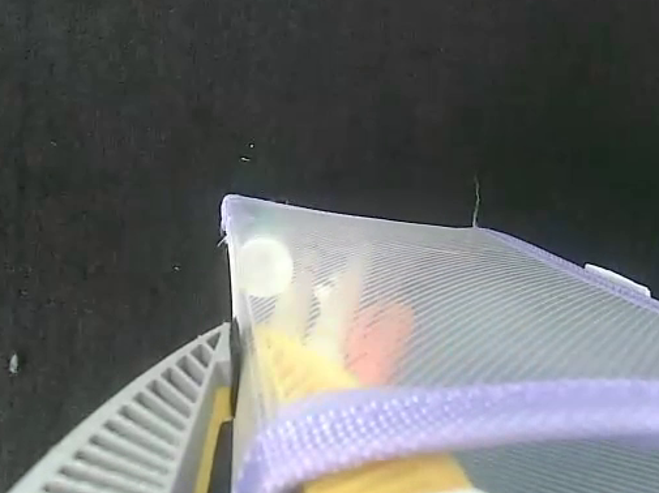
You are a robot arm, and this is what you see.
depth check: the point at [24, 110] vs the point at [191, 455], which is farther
the point at [24, 110]
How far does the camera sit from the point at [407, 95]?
about 27.0 centimetres
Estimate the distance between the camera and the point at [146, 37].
about 25.5 centimetres
